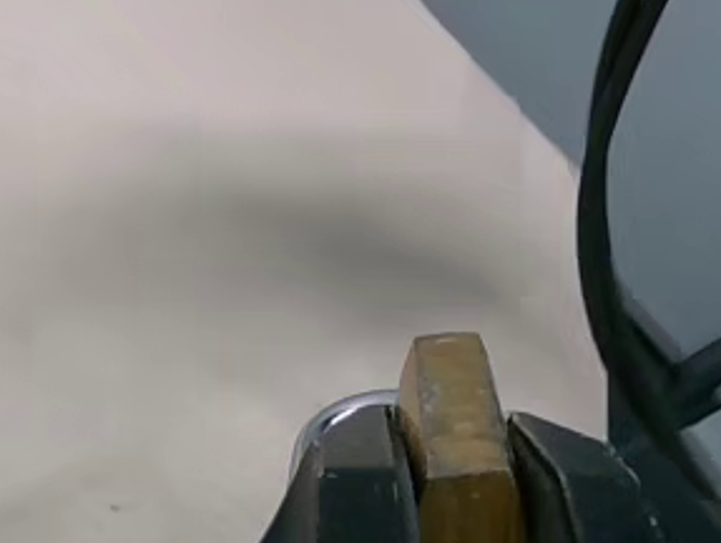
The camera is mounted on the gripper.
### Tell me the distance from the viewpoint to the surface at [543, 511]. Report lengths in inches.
approximately 3.2 inches

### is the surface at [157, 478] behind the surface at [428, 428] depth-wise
yes

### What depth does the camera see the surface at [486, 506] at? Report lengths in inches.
approximately 3.3 inches

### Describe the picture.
A dark gripper holds a yellowish-brown block-like object above a pale surface, with a curved shiny metal edge beside it and a black cable on the right.

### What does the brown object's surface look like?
It looks worn and blotchy, with pale scuffs.

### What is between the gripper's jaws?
A yellowish-brown block-like object is between the jaws.

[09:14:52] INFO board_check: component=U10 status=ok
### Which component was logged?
The logged component is U10.

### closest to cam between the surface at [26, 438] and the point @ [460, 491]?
the point @ [460, 491]

